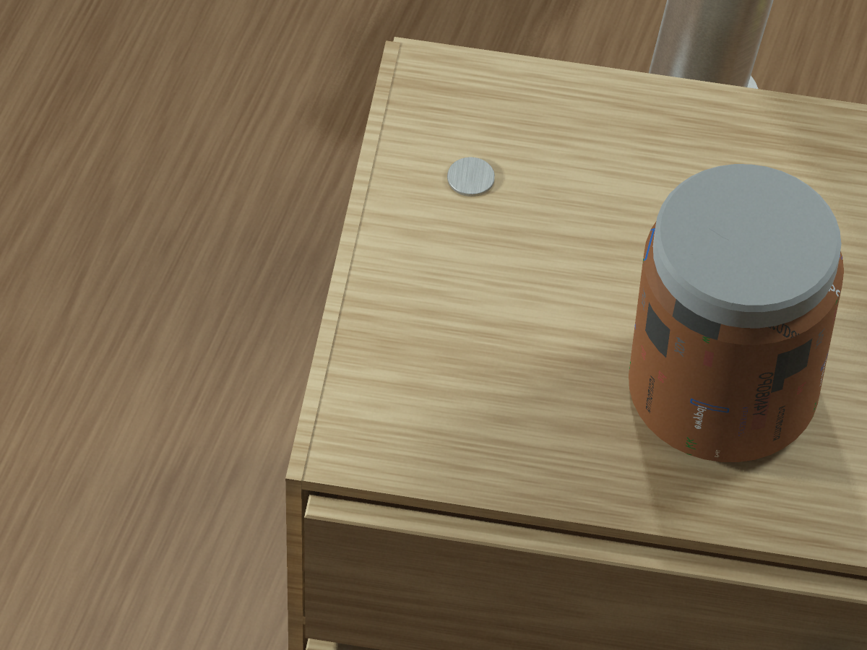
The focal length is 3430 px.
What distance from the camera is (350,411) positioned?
4.855 ft

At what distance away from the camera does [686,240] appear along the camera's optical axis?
1.397 m

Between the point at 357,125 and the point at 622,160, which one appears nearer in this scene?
the point at 622,160

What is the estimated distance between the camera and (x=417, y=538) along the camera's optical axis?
4.782ft

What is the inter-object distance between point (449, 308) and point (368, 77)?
542 mm

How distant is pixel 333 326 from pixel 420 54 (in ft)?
0.531

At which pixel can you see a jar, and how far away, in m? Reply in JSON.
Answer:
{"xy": [735, 313], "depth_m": 1.381}

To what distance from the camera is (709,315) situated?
1388 millimetres

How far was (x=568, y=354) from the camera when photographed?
4.922 feet

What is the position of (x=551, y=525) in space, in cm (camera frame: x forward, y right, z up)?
(145.4, 5.0, -8.5)

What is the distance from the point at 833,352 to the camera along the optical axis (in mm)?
1505

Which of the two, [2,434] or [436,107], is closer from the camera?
[436,107]

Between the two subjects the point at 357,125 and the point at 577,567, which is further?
the point at 357,125

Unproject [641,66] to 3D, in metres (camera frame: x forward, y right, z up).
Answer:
(2.046, 0.124, 0.154)

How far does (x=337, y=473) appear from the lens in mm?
1461

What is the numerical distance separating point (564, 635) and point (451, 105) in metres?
0.255

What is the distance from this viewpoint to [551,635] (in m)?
1.504

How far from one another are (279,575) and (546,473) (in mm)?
397
